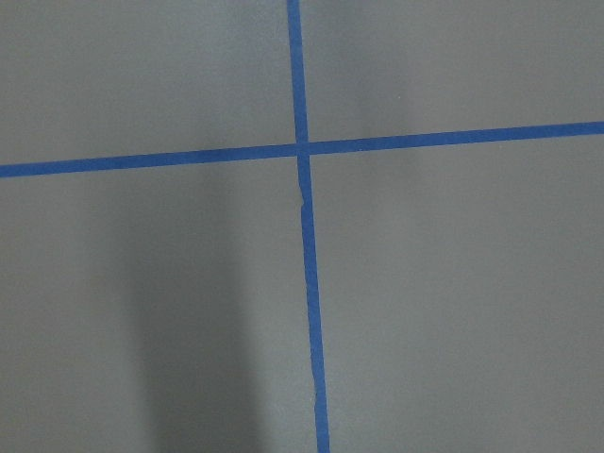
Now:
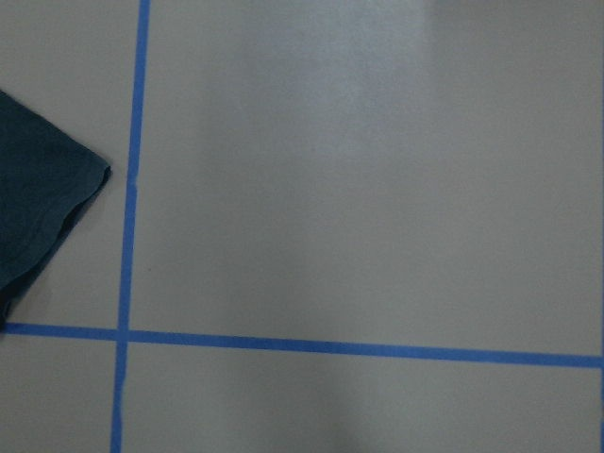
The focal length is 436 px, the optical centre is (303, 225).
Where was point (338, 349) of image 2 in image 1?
[35, 172]
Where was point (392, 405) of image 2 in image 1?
[97, 221]
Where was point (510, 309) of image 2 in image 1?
[205, 108]
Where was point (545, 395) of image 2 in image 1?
[250, 191]
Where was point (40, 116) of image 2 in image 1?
out of view
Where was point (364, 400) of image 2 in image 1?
[69, 220]
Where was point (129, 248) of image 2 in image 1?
out of view
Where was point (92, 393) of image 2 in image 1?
out of view
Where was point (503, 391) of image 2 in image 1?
[207, 192]
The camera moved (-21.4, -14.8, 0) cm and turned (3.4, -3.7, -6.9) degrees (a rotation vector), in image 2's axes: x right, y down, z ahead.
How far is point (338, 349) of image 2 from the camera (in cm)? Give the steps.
In image 1: (35, 172)
Lens distortion: small
Corrected for the turn = (35, 172) rotated by (-3.4, 3.7, 6.9) degrees = (80, 171)
Parallax in x = 80 − 338 = -258 px
Pixels from centre = 80 − 303 = -223 px
Depth = (focal length × move right − pixels from centre × move ahead) ÷ parallax = (436 × (-21.4) − (-223) × 0) ÷ (-258) = (-9330.4 − 0) ÷ (-258) = -9330.4 ÷ (-258) = 36.2 cm
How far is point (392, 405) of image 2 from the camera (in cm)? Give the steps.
In image 1: (97, 221)
Lens distortion: small
Corrected for the turn = (97, 221) rotated by (-3.4, 3.7, 6.9) degrees = (131, 224)
Parallax in x = 131 − 392 = -261 px
Pixels from centre = 131 − 303 = -172 px
Depth = (focal length × move right − pixels from centre × move ahead) ÷ parallax = (436 × (-21.4) − (-172) × 0) ÷ (-261) = (-9330.4 − 0) ÷ (-261) = -9330.4 ÷ (-261) = 35.7 cm
